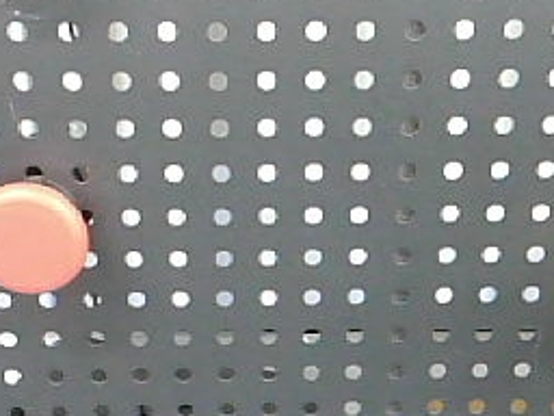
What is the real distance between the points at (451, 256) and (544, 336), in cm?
4.9
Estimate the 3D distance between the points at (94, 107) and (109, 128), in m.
0.008
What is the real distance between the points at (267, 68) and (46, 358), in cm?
13.4
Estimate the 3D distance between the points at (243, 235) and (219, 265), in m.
0.014
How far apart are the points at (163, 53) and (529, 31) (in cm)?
11.8
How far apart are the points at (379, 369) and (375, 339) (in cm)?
1.3
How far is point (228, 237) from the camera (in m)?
0.372
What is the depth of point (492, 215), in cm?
36.7
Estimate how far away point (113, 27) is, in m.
0.339
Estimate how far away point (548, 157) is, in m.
0.360
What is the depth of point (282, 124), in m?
0.353
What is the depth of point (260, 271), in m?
0.379
